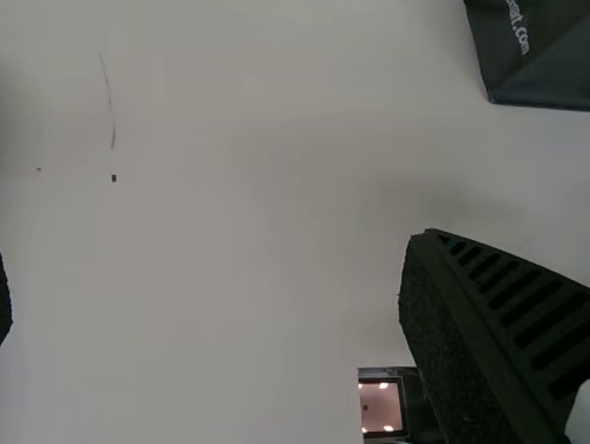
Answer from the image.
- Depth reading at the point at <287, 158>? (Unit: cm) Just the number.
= 46.8
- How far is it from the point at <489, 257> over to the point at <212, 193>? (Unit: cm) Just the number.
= 35.3
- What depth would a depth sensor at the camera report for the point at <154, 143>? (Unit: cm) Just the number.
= 43.8
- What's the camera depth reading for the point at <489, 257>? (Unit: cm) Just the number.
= 10.2
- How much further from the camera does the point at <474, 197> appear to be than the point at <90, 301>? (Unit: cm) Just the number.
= 12.5
